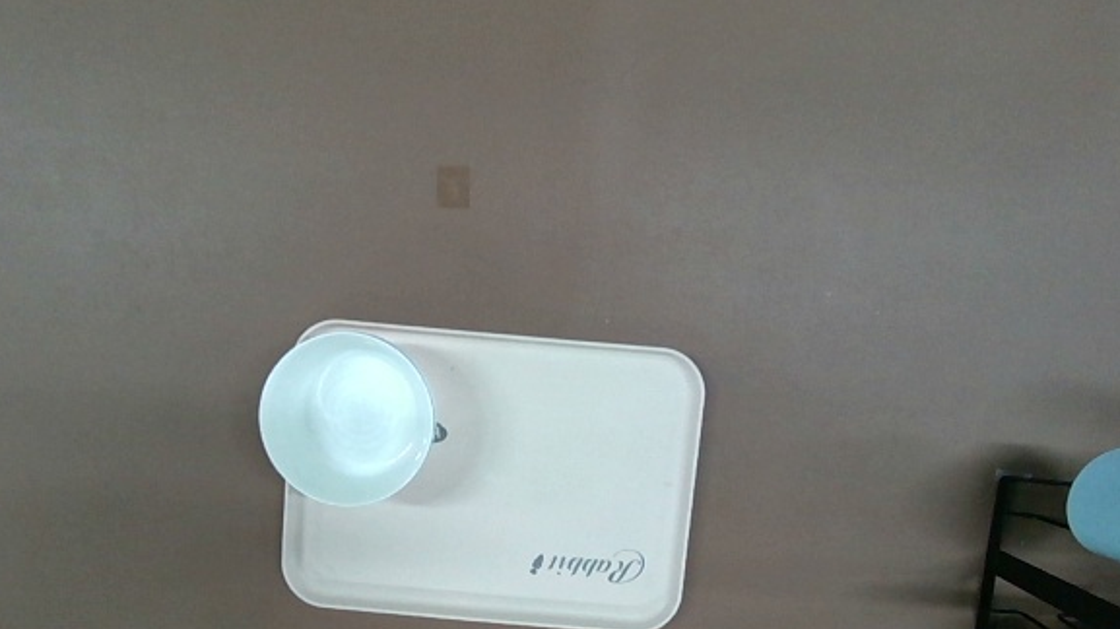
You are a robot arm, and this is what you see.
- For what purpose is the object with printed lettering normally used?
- Carrying or serving food and dishes
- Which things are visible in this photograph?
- The photograph shows a white bowl, a pale tray with lettering, part of a black frame and part of a rounded light-blue object on a brown surface.
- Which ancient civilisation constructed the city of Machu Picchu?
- The Inca civilisation
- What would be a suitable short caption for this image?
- White bowl on a pale tray
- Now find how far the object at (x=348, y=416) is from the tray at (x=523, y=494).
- 5.6 in
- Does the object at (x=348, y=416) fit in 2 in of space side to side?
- no
